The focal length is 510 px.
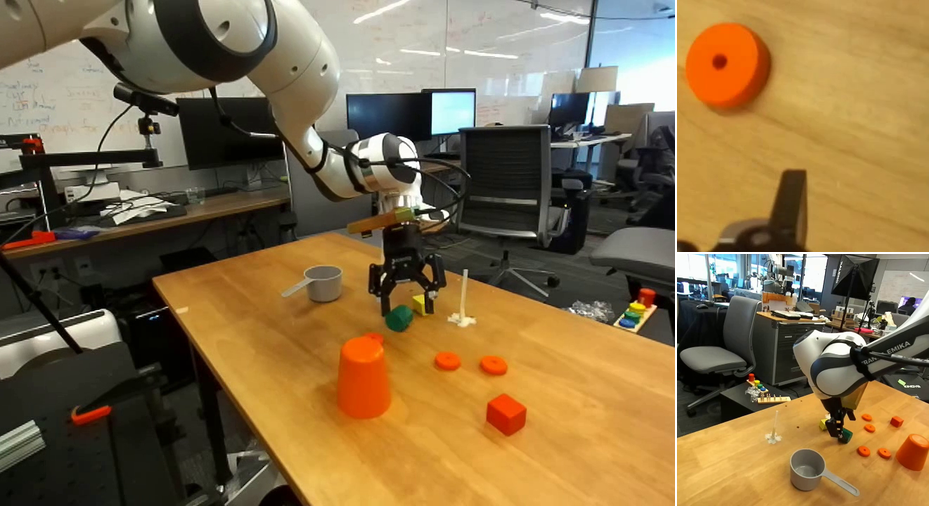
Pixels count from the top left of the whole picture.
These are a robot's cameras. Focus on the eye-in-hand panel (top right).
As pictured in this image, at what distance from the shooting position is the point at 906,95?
7.82 inches

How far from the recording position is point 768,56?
0.22 m

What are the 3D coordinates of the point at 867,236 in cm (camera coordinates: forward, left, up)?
(19.6, -2.5, -4.3)

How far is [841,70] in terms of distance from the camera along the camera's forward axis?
0.693 feet

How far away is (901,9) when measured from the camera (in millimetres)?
205

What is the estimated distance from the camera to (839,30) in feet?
0.70

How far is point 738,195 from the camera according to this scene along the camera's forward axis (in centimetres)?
22.1

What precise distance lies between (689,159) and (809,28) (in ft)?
0.26

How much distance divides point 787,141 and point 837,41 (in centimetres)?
4.7

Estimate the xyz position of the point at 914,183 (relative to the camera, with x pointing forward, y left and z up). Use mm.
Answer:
(192, -43, -22)

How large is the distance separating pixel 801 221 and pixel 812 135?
79mm

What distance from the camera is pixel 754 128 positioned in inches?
8.76

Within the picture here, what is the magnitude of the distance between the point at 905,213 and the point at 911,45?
66 mm

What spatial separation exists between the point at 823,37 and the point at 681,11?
0.07 m

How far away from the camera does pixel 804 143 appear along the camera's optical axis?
0.697ft

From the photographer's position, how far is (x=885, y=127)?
200 mm

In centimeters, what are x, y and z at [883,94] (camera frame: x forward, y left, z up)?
(20.3, -3.2, 1.3)

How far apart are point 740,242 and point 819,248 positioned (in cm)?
9.4
